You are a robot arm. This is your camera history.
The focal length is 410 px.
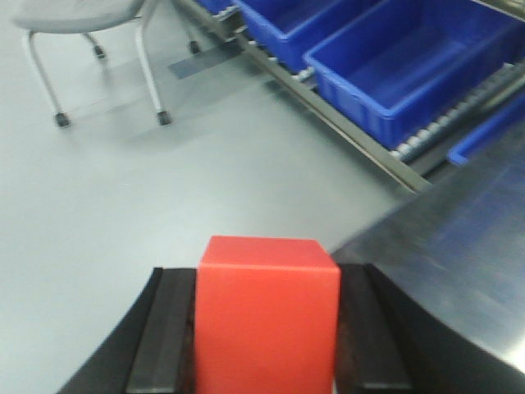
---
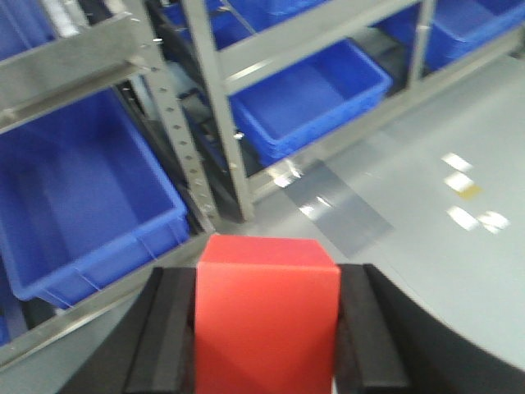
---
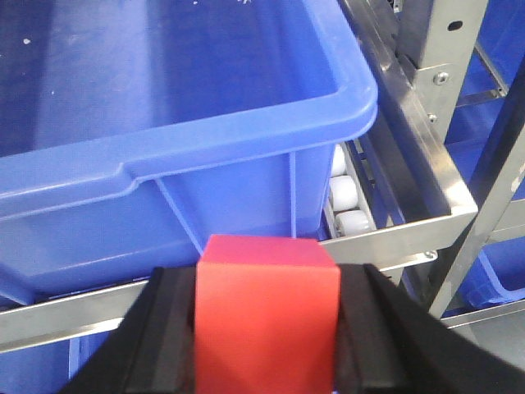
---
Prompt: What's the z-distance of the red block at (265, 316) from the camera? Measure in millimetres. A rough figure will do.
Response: 95 mm from the camera.

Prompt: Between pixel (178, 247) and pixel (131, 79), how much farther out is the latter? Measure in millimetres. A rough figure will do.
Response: That's about 158 mm.

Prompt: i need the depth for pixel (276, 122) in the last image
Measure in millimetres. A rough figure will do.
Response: Maybe 177 mm.

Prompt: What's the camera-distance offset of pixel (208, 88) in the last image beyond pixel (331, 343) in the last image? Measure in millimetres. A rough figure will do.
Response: 328 mm, approximately.

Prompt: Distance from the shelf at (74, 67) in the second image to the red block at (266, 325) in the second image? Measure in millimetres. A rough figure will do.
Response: approx 620 mm

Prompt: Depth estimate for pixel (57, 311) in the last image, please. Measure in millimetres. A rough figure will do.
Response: It's 306 mm away.

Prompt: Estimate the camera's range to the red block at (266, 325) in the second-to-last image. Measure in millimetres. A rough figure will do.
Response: Somewhere near 96 mm.

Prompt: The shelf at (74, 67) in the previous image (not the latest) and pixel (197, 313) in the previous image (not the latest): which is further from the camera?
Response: The farther one is the shelf at (74, 67) in the previous image (not the latest).

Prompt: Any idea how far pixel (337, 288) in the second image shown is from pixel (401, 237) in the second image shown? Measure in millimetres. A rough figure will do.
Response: Just about 1009 mm.

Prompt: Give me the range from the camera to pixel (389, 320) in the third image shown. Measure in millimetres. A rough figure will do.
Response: 89 mm.

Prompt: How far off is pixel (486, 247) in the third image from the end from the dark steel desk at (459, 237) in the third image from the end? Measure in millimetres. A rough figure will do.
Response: It comes to 20 mm.

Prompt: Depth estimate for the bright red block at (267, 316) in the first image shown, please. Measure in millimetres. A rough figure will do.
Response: Approximately 94 mm.

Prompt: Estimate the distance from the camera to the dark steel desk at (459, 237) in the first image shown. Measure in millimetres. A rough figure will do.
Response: Estimated at 331 mm.

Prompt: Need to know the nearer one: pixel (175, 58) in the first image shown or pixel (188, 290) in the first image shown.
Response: Pretty sure it's pixel (188, 290) in the first image shown.

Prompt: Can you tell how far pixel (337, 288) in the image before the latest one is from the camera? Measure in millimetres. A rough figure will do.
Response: Maybe 96 mm.

